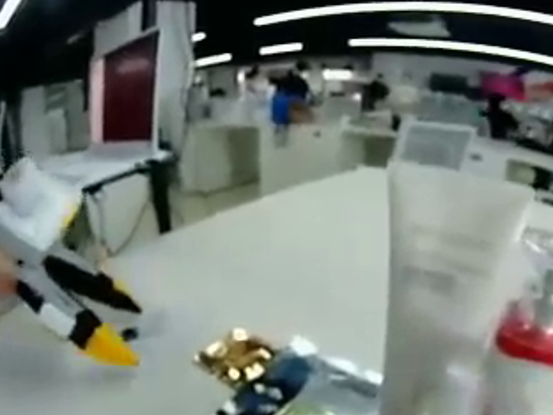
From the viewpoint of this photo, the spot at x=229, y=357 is 31.1 centimeters away.
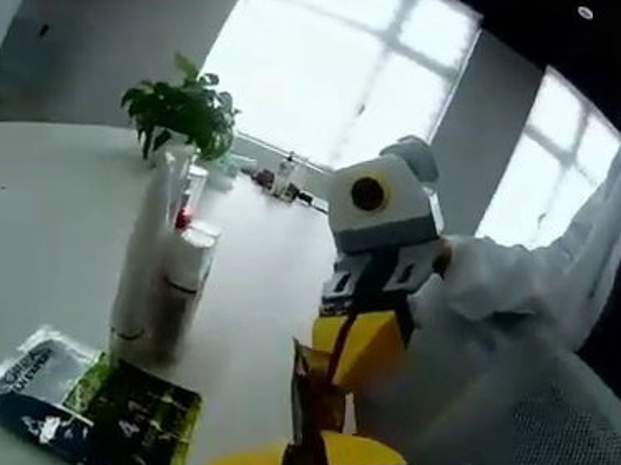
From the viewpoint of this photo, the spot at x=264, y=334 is 40.3 centimeters away.
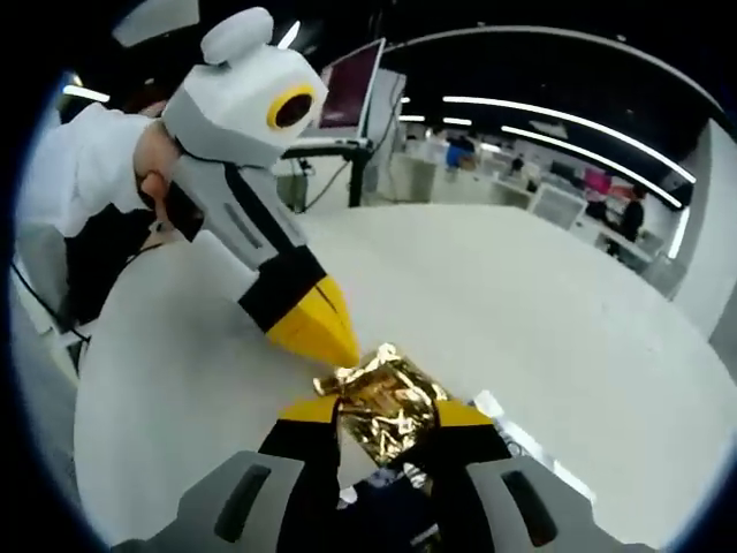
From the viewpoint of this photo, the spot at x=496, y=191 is 206.3 centimeters away.
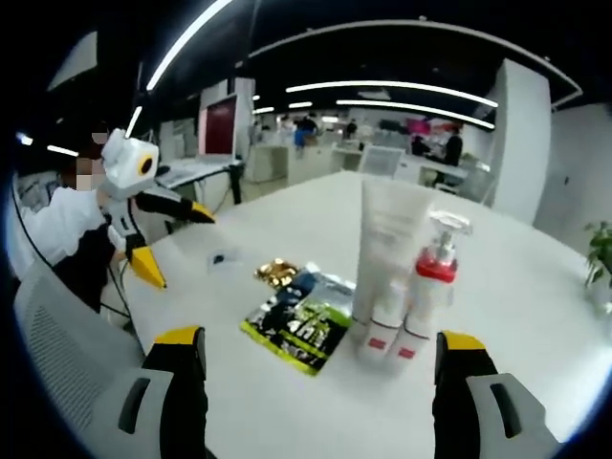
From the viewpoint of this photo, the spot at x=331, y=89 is 370.7 centimeters away.
